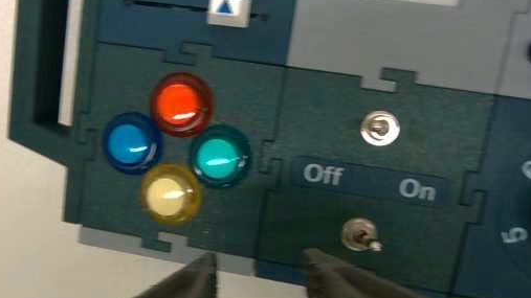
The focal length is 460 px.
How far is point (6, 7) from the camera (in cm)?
33.2
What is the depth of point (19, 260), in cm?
36.5
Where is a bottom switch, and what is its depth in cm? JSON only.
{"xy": [357, 237], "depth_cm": 23.4}
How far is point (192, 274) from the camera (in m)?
0.116
